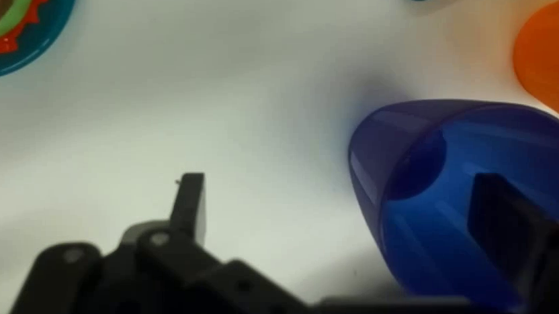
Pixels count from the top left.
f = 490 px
What depth does the camera see the dark blue cup at (417, 219) at? Answer: about 24.4 centimetres
Estimate the camera's range to the surface at (265, 184). Answer: about 24.6 centimetres
Taking 50 centimetres as the threshold, is the surface at (538, 80) beyond it from the camera? Yes or no? Answer: no
Quick one: depth of the surface at (314, 185)? Answer: about 25.1 centimetres
Need depth of the surface at (140, 304) from the camera. Answer: about 11.5 centimetres
Please tell me the depth of the surface at (147, 54) as seen from the camera. Answer: about 21.8 centimetres
Between the dark blue cup at (417, 219) and the surface at (82, 274), how far is it? Answer: about 17.9 centimetres
How far is the surface at (441, 274) away from the surface at (147, 54)? Answer: about 15.6 centimetres
